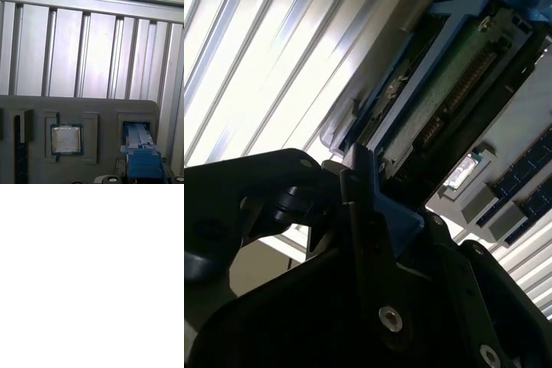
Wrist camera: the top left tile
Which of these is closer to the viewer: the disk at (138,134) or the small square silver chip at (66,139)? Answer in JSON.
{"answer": "disk"}
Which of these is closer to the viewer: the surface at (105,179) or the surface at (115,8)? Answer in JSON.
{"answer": "surface at (105,179)"}
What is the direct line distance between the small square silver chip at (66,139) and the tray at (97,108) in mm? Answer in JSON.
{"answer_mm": 50}
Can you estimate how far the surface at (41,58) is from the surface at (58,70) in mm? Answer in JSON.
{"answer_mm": 23}
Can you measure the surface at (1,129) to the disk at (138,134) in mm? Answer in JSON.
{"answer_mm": 164}
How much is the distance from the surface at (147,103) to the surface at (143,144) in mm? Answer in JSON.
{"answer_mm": 100}
